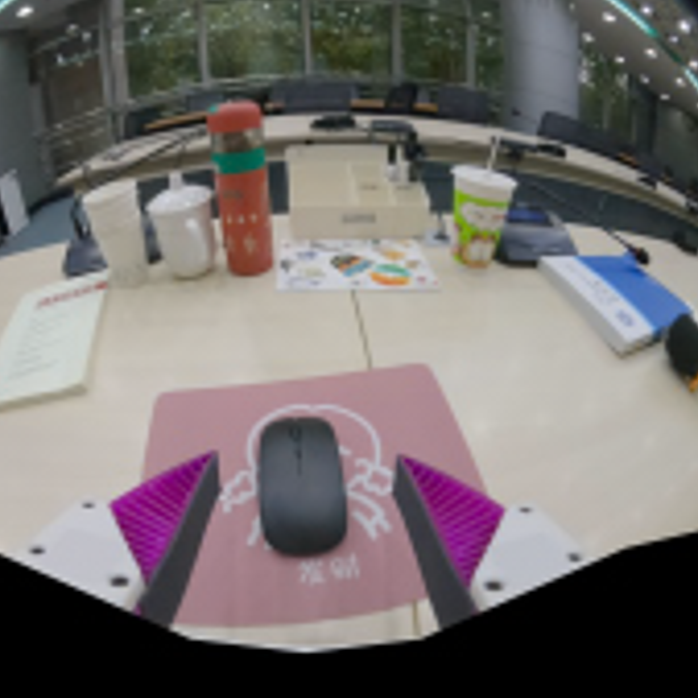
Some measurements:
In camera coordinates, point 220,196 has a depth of 39.1 centimetres.
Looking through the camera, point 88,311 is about 37.3 centimetres away.
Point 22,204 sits 257.5 centimetres from the camera.
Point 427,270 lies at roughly 48.4 centimetres from the camera.
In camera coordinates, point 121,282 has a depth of 42.6 centimetres.
